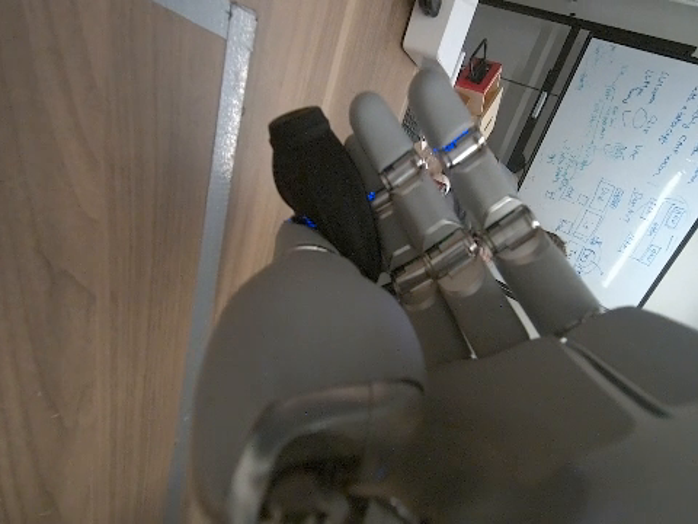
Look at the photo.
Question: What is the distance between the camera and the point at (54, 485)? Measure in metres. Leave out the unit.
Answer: 0.240

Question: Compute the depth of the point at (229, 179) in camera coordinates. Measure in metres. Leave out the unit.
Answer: 0.254

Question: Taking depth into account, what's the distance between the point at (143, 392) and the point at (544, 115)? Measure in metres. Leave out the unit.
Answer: 1.915

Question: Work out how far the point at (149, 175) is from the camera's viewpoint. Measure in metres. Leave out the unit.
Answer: 0.206

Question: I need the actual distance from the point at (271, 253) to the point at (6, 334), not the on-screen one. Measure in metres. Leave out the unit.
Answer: 0.182

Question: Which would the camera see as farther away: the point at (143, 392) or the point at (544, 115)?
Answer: point at (544, 115)

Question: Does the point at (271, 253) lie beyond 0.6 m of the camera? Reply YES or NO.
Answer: NO

